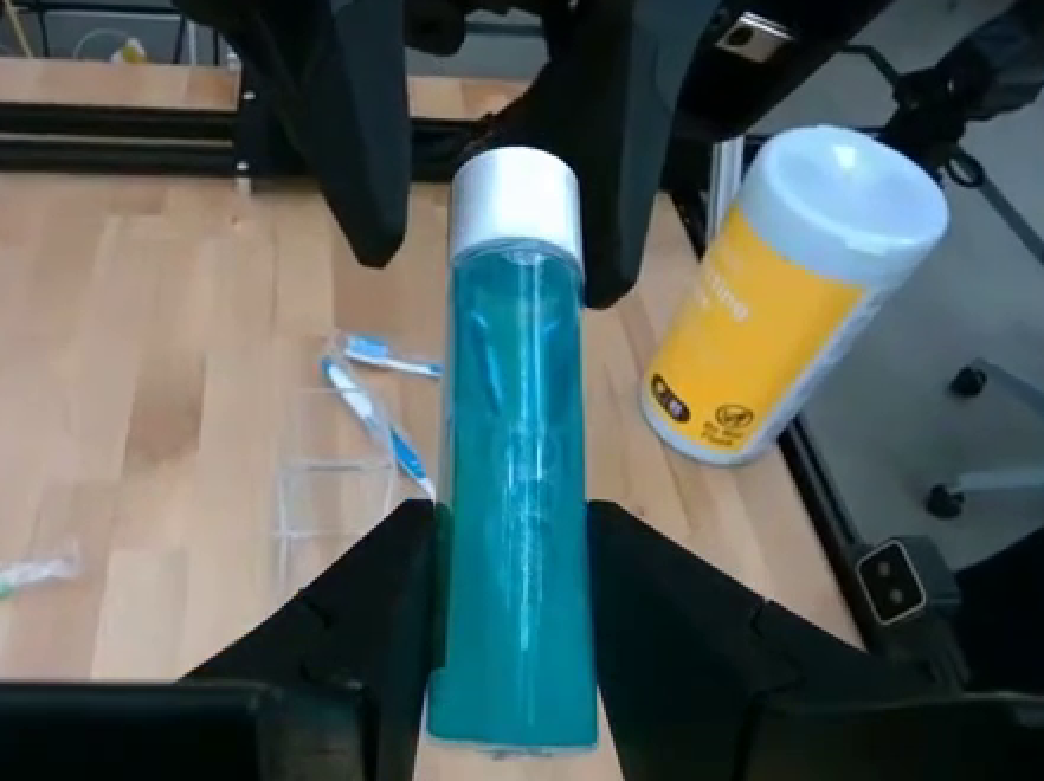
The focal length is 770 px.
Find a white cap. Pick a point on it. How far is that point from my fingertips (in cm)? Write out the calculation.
Where the fingertips would meet: pixel (504, 534), depth ≈ 11.0 cm
White cap: pixel (512, 183), depth ≈ 12.1 cm
Ahead = object depth − fingertip depth = 12.1 − 11.0 = 1.1 cm
Right of the fingertips ≈ 0.2 cm
Down from the fingertips ≈ -5.3 cm
Straight-line distance = √(ahead² + right² + down²) = √(1.1² + 0.2² + (-5.3)²) = 5.4 cm
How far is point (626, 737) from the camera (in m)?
0.086
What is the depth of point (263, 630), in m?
0.067
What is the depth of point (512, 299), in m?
0.111
